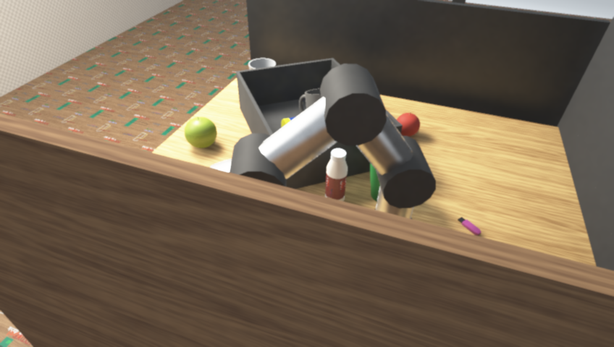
1. Tell me how far into the scene the surface at (127, 330) sits, measured from the camera.
53 cm.
2. Of the surface at (494, 237) and the surface at (271, 120), which lies nearer to the camera?
The surface at (494, 237).
3. Is the bottle at (337, 176) more than 200 cm from where the picture was taken? Reply YES or NO.
NO.
4. distance camera the surface at (407, 124)
103 cm.
5. How far away from the viewer does the plug at (470, 226) sit?
80 cm.
6. How far back from the lens is the surface at (210, 92)?
275 cm.
7. Can you tell how far the surface at (327, 61) is from the camera?
117 cm.
